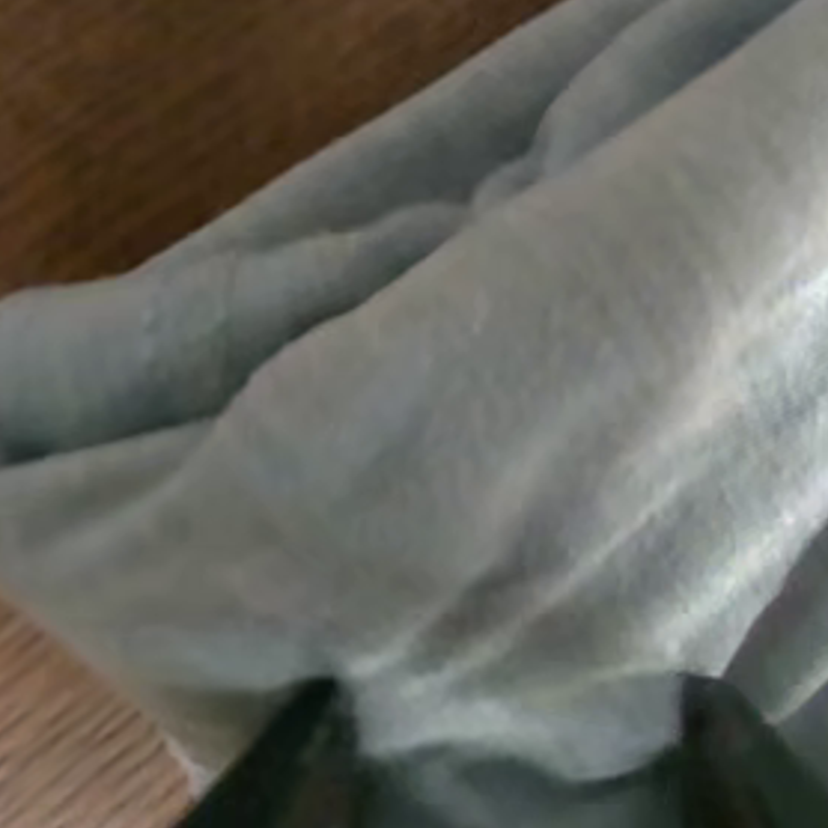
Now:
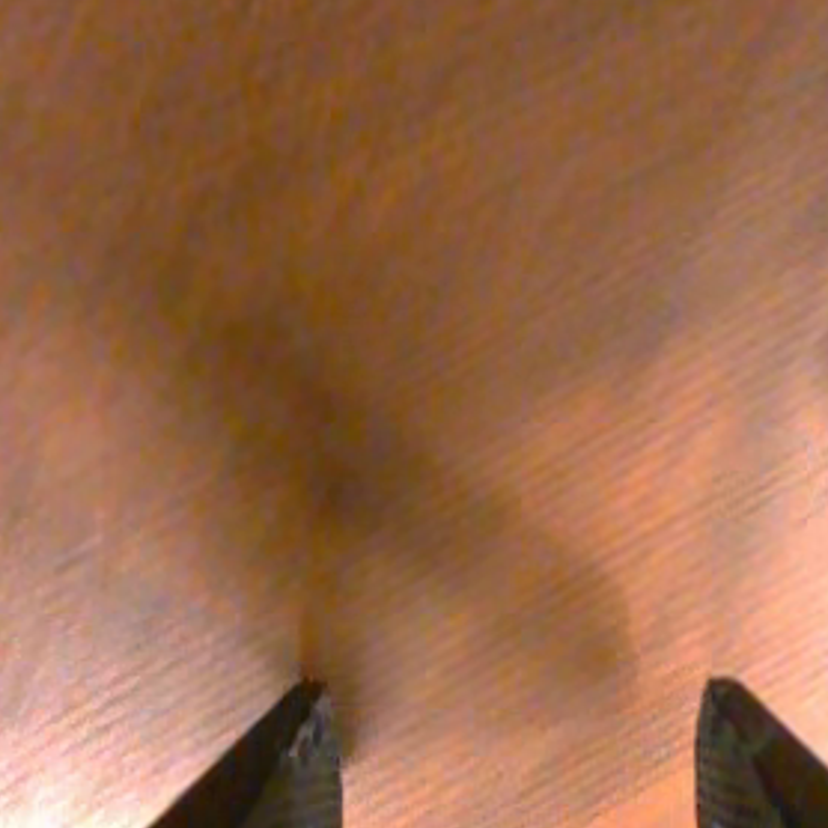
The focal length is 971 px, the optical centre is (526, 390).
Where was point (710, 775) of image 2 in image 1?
on the gripper
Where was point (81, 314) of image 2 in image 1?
out of view
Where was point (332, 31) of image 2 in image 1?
out of view
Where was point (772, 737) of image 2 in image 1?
on the gripper
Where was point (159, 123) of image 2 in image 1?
out of view
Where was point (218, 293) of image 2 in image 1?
out of view
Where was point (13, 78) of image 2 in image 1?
out of view
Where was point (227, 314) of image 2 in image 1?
out of view
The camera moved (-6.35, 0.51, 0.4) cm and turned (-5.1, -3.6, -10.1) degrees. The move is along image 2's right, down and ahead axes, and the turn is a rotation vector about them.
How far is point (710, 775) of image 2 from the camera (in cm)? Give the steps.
In image 1: it moves with the camera, so can't triangulate
Depth ≈ 8.7 cm
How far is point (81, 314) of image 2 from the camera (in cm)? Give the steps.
In image 1: out of view, so can't triangulate
Depth ≈ 8.2 cm
